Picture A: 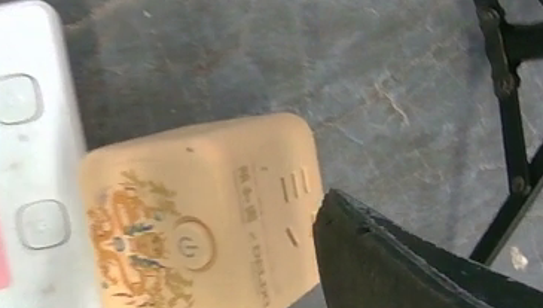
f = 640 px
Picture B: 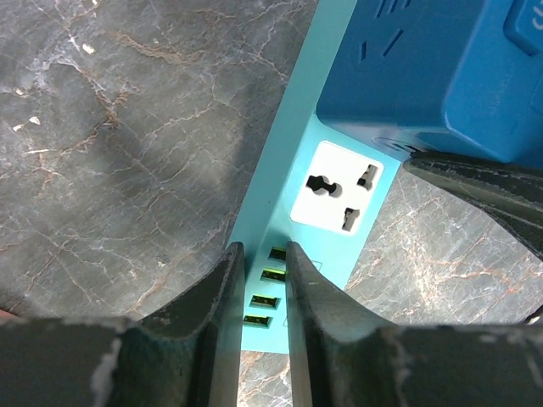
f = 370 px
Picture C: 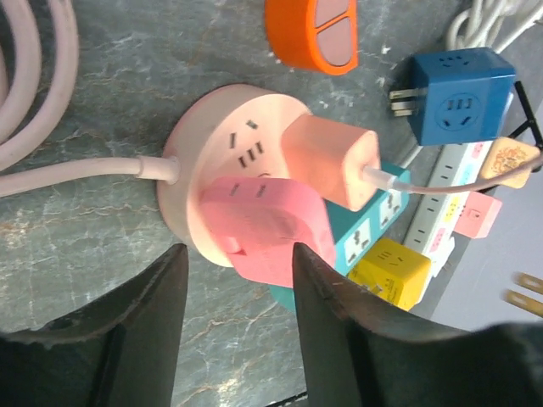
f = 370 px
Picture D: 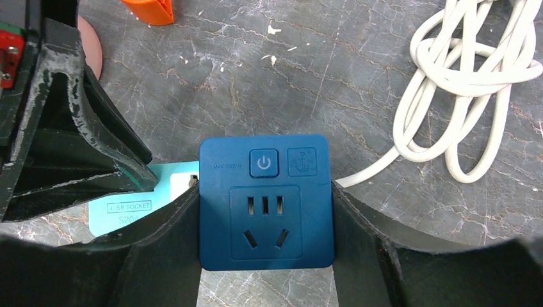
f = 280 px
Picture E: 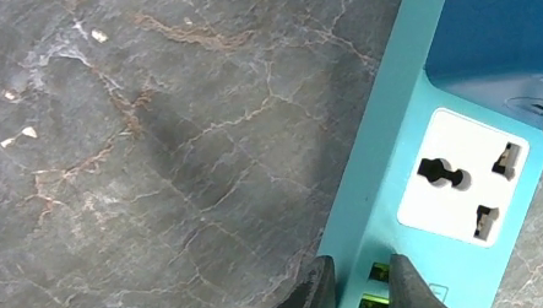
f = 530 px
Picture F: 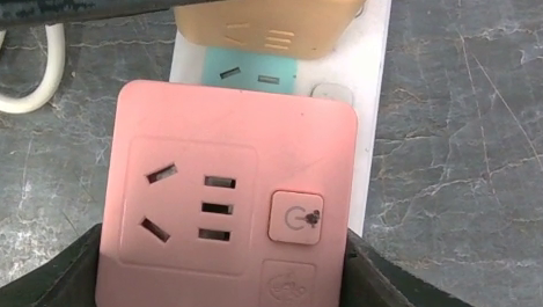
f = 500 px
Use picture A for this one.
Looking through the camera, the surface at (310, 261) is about 190 millimetres away.
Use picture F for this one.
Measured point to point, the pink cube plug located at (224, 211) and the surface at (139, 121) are 30 millimetres apart.
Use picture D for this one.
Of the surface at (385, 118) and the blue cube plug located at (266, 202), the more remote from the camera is the surface at (385, 118).
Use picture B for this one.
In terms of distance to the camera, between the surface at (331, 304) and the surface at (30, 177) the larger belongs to the surface at (30, 177).
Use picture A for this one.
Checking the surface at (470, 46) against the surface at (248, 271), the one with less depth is the surface at (248, 271).
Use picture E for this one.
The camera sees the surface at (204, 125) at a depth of 161 millimetres.
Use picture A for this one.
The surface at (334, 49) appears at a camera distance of 257 millimetres.
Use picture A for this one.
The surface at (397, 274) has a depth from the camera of 105 millimetres.
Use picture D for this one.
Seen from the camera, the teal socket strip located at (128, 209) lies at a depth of 190 millimetres.
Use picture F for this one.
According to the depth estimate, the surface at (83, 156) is 205 millimetres from the camera.
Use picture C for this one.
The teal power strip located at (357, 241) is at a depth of 312 millimetres.
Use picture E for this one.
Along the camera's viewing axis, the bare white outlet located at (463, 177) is 142 millimetres out.
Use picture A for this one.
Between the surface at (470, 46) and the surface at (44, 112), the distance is 172 millimetres.
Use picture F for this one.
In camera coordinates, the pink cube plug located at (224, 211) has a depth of 120 millimetres.
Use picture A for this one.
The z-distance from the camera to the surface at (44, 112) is 197 millimetres.
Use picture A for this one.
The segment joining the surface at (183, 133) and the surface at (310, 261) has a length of 52 millimetres.
